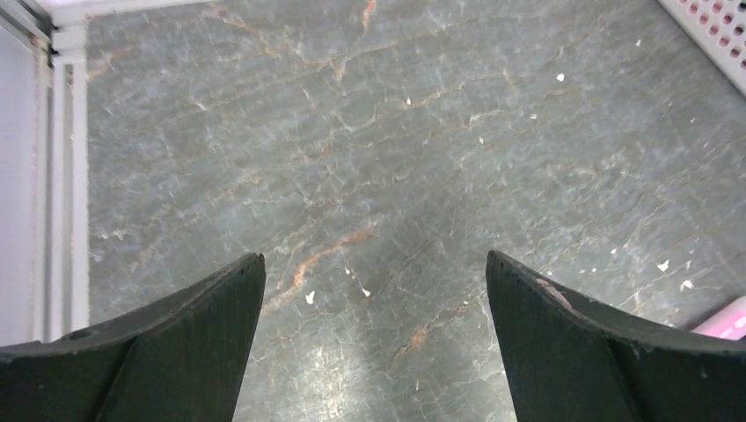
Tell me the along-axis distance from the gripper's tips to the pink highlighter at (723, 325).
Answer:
Looks like 1.7 inches.
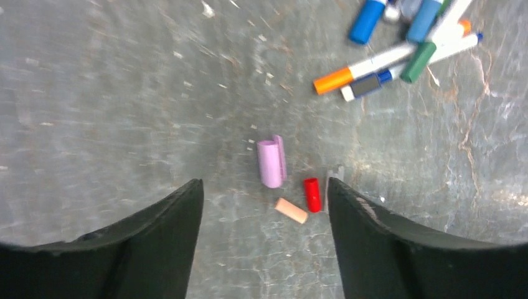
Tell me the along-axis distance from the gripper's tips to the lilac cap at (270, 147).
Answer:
Looks like 2.6 inches.
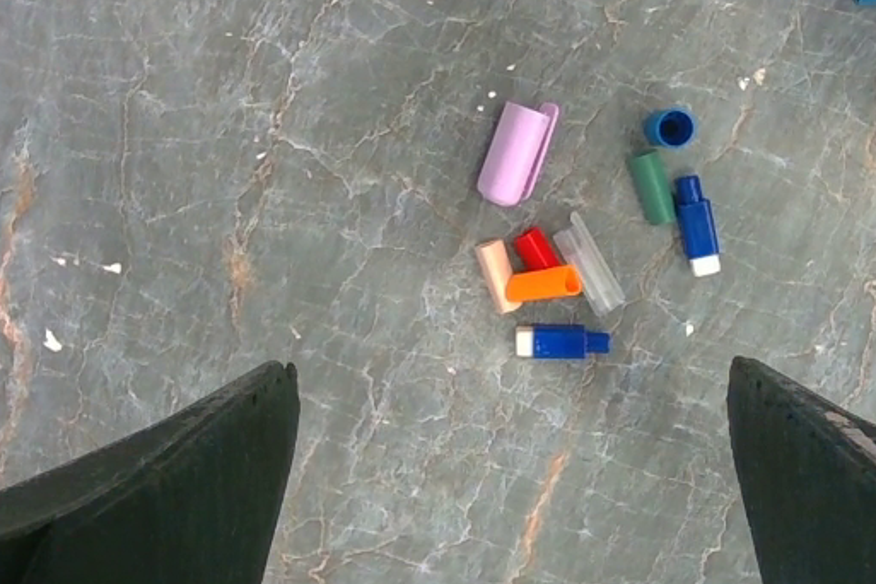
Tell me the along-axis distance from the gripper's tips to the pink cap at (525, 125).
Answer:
Looks like 5.9 inches.
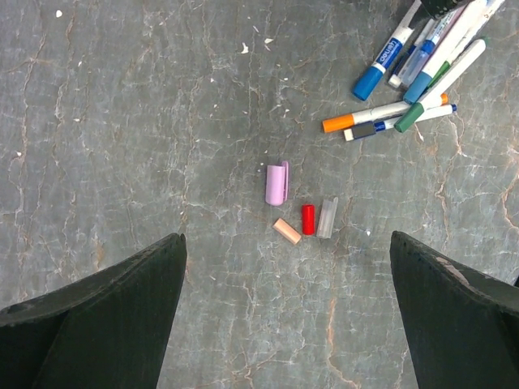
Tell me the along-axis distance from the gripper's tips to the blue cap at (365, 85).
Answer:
Looks like 8.5 inches.
